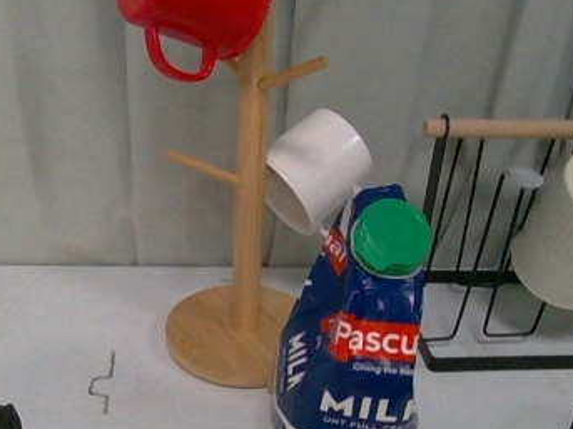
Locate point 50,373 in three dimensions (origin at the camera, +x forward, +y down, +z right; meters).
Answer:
(0.477, 0.118, -0.176)

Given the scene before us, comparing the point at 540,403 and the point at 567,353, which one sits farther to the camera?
the point at 567,353

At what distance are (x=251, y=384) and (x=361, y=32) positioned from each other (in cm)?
27.1

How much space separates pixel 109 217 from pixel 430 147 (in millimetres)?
282

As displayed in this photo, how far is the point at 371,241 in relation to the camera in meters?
0.270

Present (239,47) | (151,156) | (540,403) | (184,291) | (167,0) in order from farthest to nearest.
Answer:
(184,291)
(151,156)
(540,403)
(239,47)
(167,0)

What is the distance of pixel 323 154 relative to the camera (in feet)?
1.559

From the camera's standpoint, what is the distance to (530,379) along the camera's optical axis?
0.515 m

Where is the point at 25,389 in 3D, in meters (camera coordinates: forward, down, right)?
(0.458, 0.126, -0.188)

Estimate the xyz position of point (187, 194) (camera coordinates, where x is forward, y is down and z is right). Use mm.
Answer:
(570, -17, -85)

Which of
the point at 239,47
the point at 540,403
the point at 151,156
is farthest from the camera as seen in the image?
the point at 151,156

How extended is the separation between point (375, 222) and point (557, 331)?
36.4cm

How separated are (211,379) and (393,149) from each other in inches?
9.65

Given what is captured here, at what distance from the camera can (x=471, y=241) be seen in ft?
2.037

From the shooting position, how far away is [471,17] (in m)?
0.537

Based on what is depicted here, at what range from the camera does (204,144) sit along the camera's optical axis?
0.542 m

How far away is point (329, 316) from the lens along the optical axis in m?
0.306

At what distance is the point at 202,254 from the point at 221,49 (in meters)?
0.258

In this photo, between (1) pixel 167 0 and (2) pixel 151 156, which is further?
(2) pixel 151 156

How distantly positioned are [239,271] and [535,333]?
0.257 m

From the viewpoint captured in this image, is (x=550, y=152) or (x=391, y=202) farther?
(x=550, y=152)

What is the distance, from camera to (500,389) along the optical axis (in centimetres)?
50.1

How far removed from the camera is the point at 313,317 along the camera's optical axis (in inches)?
12.71
